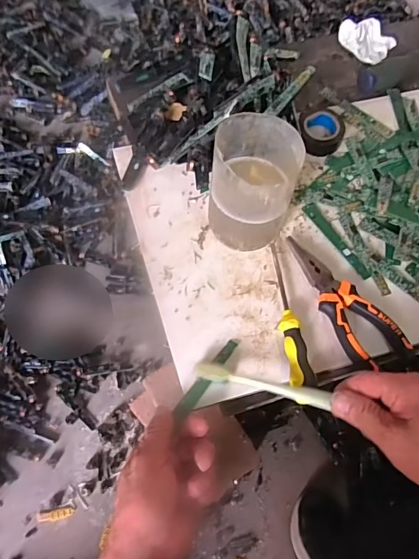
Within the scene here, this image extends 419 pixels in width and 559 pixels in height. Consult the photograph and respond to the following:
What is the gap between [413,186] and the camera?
470 mm

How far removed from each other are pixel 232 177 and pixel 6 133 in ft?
2.732

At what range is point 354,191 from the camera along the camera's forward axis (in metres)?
0.482

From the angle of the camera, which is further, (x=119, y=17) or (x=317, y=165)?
(x=119, y=17)

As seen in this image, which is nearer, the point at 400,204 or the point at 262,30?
the point at 400,204

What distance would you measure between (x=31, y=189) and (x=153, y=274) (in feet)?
2.087

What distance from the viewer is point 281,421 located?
2.573 ft

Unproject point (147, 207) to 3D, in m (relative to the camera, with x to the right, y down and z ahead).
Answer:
(-0.062, -0.071, 0.456)

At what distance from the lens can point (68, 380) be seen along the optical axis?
31.09 inches

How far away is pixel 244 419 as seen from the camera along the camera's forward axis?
0.768 m

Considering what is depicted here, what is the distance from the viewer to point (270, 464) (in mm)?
752

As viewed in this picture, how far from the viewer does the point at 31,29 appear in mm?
1144

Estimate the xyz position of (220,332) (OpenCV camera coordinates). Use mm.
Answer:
(10, 49, 399)

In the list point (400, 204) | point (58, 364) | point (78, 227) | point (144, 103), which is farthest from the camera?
point (78, 227)

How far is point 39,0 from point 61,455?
3.636 feet

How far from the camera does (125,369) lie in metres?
0.817

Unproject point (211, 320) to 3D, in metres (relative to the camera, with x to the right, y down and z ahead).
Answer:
(0.002, 0.039, 0.403)

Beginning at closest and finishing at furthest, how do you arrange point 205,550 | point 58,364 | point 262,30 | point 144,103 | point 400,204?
point 400,204
point 144,103
point 205,550
point 58,364
point 262,30

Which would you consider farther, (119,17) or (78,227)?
(119,17)

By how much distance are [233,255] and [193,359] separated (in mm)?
116

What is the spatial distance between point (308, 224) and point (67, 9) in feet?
3.449

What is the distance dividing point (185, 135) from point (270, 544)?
25.26 inches

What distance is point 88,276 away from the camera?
0.878 m
